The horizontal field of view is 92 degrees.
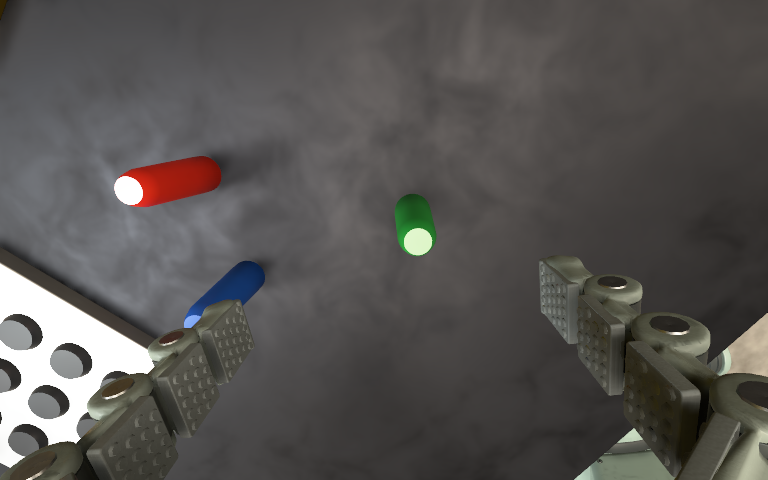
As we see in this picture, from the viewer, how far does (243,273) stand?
322 millimetres

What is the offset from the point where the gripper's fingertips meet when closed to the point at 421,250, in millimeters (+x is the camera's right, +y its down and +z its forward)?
(22, -19, 91)

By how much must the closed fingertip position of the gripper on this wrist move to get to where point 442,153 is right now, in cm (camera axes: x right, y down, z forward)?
(4.7, -9.8, 16.6)

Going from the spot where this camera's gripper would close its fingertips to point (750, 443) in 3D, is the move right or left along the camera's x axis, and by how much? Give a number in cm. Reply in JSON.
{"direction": "right", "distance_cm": 5.7}

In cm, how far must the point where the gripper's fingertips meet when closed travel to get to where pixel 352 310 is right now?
21.7

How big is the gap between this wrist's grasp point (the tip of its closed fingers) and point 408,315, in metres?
0.22

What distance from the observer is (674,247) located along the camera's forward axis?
1.079 feet

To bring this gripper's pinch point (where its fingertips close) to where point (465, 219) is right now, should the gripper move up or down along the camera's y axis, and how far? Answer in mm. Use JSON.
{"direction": "up", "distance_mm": 44}

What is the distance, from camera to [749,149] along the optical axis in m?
0.30

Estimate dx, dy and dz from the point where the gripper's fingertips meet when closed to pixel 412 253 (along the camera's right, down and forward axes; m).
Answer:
(0.016, -0.017, 0.092)

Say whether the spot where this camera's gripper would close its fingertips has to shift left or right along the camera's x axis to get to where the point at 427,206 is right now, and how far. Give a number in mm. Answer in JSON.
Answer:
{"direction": "right", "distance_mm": 33}

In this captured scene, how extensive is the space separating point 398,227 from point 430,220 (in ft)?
0.07

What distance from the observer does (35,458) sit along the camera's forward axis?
80 millimetres

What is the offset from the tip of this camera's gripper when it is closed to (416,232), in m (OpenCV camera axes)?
(0.019, -0.030, 0.088)

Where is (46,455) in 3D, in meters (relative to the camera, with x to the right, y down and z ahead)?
(-0.073, 0.047, 0.081)

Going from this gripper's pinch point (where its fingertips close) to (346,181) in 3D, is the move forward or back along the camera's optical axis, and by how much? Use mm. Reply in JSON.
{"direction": "forward", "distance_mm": 175}

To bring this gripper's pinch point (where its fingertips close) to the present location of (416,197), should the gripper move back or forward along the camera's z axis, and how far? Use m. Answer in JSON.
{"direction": "forward", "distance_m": 0.160}

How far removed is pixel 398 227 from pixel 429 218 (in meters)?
0.02

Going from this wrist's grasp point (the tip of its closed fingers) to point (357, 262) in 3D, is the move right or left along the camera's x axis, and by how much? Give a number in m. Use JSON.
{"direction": "left", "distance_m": 0.026}

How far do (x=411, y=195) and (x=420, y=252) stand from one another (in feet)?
0.29
